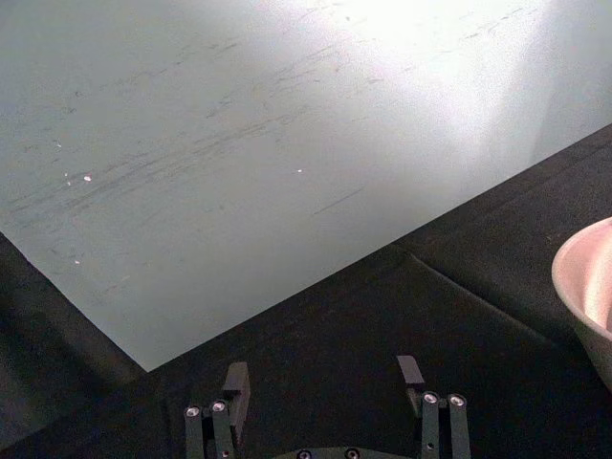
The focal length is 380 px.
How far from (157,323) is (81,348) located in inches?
6.11

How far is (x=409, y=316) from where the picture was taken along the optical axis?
0.340 m

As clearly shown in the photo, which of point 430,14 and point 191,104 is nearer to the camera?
point 191,104

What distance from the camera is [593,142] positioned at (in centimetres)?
48.1

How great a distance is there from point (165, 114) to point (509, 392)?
583 mm

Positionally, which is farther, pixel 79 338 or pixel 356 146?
pixel 356 146

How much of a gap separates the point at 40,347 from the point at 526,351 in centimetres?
60.7

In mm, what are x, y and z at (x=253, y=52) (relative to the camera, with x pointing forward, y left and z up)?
(618, 88, 283)

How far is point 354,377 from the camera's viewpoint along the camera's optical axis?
306mm

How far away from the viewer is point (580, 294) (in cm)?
23.2

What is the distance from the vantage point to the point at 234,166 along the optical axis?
662mm

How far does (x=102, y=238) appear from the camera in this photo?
629mm

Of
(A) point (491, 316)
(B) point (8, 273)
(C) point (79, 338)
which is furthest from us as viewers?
(C) point (79, 338)

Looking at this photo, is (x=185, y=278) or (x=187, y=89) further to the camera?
(x=185, y=278)

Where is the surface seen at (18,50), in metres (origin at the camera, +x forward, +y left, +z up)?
(0.523, 0.404, 0.243)

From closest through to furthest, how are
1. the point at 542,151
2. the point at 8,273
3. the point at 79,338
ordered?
the point at 8,273, the point at 79,338, the point at 542,151

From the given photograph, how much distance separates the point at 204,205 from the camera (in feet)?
2.181

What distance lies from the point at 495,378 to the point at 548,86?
81.3 centimetres

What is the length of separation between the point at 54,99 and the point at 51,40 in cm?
8.1

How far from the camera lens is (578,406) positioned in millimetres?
231

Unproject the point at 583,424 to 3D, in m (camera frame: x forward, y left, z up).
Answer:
(0.221, -0.164, -0.119)

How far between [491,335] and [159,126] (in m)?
0.552

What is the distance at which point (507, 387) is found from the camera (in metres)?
0.256
